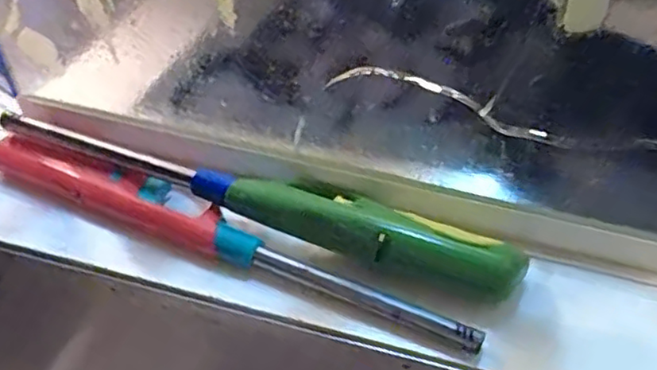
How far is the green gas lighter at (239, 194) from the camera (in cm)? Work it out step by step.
Opposite edges: (3, 111), (522, 281)
Real span ≈ 26.3 cm
Span in the image = √((522 - 3)² + (281 - 111)²) = 546 px
Focal length ≈ 630 px
Distance = focal length · real span / span in the image = 630 · 26.3 / 546 = 30.3 cm
